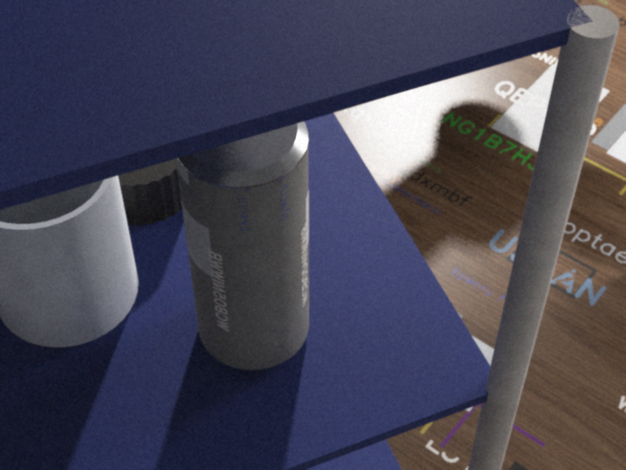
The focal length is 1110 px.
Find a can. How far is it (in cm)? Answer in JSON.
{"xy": [250, 246], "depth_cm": 44.8}
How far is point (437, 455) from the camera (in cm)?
74.2
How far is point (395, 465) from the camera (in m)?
0.729
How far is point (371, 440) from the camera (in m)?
0.501
